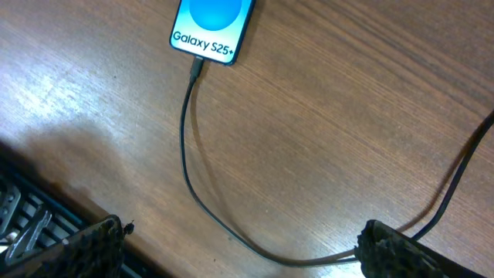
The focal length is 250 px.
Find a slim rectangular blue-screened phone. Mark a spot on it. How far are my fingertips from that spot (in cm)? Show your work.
Where the fingertips would meet: pixel (244, 230), depth ≈ 9.5 cm
Slim rectangular blue-screened phone: pixel (211, 20), depth ≈ 25.1 cm
Forward = object depth − fingertip depth = 25.1 − 9.5 = 15.6 cm
Right of the fingertips ≈ -3.3 cm
Down from the fingertips ≈ -15.3 cm
Straight-line distance = √(forward² + right² + down²) = √(15.6² + (-3.3)² + (-15.3)²) = 22.1 cm
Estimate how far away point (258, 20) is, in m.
0.252
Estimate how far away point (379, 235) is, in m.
0.084
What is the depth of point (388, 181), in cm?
23.9
